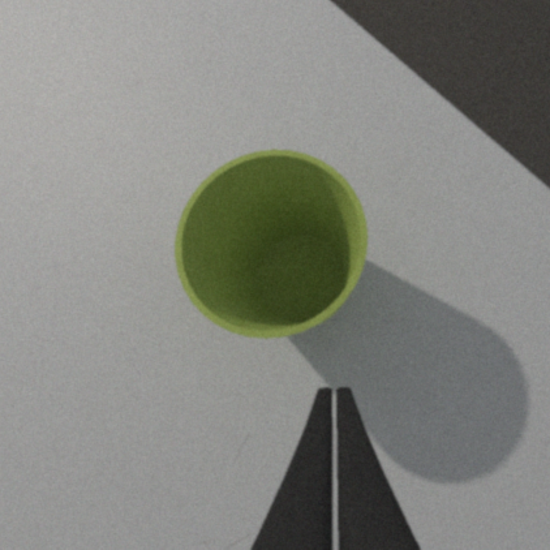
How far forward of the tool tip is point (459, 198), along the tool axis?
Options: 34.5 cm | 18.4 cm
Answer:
18.4 cm
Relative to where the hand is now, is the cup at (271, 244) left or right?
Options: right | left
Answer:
left
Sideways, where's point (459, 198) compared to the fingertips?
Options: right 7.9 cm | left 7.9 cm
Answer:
right 7.9 cm
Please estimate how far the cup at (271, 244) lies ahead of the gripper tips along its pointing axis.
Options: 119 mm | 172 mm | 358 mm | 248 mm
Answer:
172 mm
